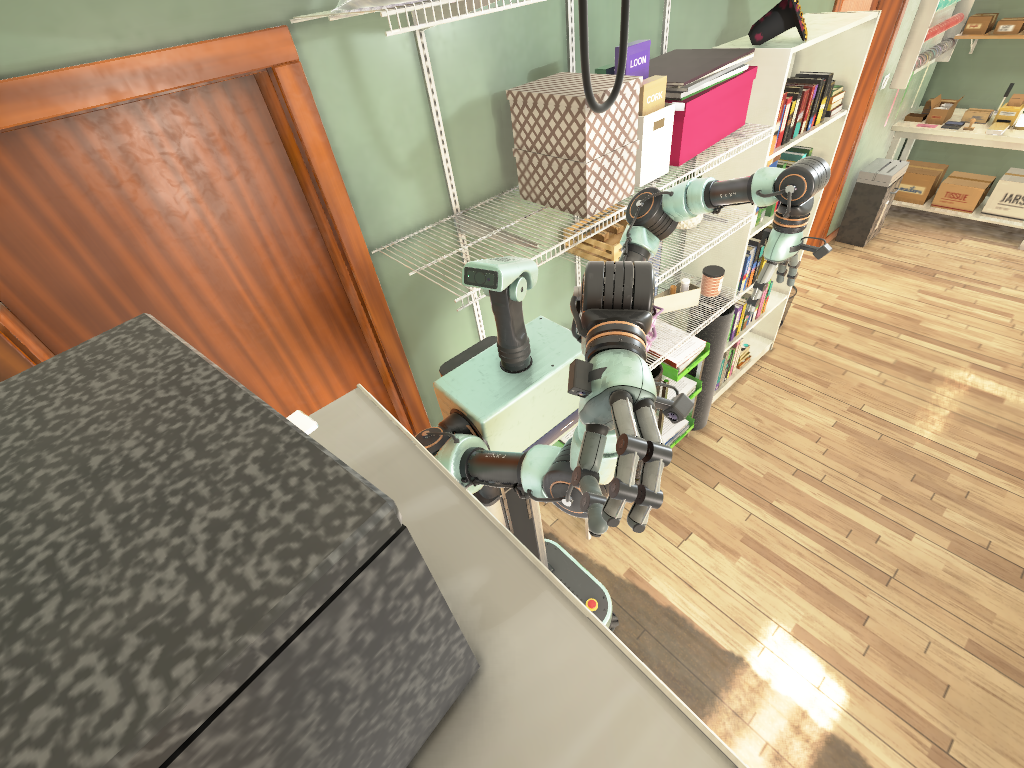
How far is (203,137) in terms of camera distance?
39.55 inches

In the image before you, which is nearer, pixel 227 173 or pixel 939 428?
pixel 227 173

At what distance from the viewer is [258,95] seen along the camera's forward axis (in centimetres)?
103.4

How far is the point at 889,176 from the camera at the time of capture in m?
3.505

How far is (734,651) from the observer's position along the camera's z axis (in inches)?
72.78

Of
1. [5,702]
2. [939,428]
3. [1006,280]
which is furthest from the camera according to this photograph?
[1006,280]

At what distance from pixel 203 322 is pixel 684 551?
2.101m

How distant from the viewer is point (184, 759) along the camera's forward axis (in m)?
0.161

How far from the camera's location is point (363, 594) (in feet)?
0.677

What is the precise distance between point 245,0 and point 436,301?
82.5 cm

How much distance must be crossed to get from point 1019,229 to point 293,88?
17.880ft

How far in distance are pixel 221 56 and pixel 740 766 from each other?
1269mm

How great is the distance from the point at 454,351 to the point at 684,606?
147.2 cm

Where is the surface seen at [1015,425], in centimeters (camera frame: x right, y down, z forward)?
(266.4, 22.0, 244.9)

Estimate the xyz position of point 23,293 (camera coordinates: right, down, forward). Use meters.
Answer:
(-0.981, -0.182, 0.930)

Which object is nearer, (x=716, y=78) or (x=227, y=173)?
(x=227, y=173)

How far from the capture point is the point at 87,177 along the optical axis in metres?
0.915

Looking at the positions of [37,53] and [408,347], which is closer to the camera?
[37,53]

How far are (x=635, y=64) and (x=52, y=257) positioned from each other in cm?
142.5

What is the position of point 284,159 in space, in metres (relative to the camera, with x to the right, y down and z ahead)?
(-0.552, -0.545, 1.123)

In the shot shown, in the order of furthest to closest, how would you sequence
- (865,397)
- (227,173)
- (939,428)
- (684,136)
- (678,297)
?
(865,397) > (939,428) > (678,297) > (684,136) > (227,173)

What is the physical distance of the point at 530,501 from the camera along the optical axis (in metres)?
1.519

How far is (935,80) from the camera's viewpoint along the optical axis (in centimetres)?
383.7
